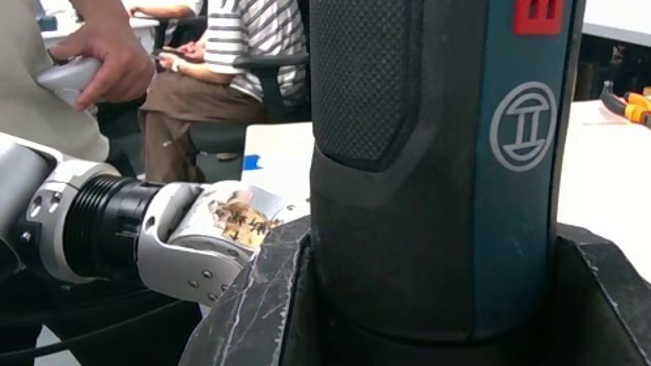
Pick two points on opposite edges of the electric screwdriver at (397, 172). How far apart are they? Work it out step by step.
True span ≈ 3.3 cm
Endpoints: (311, 172), (557, 172)
Span in the image = 557 - 311 = 246 px
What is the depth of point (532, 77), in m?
0.061
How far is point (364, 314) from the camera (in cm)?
7.3
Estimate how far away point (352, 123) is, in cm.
6.5
